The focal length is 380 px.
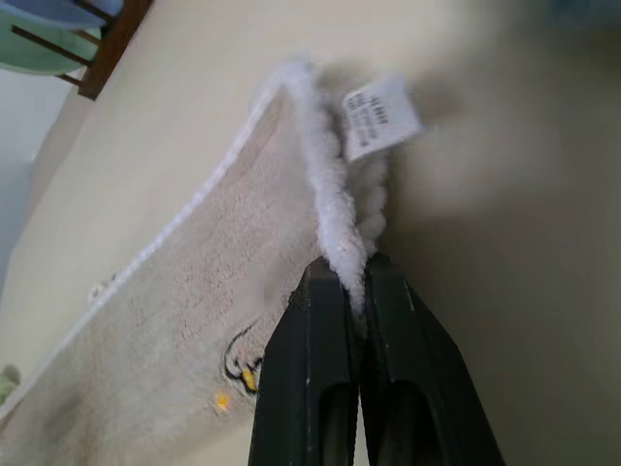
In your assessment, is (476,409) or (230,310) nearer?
(476,409)

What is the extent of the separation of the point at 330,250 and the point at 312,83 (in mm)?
62

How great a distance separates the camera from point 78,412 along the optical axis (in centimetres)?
19.6

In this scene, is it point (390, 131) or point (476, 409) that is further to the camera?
point (390, 131)

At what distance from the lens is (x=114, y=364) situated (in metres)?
0.18

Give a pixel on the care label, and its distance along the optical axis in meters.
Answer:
(380,116), 0.096 meters

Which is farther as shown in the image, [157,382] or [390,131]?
[157,382]

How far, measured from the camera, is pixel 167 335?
15.7 centimetres

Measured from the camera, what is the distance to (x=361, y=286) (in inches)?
3.00

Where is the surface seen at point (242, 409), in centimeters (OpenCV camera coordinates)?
(-1.9, 5.3, 11.3)

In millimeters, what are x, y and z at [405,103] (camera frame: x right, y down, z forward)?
(25, -33, 97)

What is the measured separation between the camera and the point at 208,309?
0.446 ft

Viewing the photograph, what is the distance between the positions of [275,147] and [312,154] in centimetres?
3.6

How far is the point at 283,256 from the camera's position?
0.12 meters

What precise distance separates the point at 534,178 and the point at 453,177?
0.056 ft

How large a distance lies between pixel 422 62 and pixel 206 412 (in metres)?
0.13

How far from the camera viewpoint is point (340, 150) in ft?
0.32

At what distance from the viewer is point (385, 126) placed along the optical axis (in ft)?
0.31
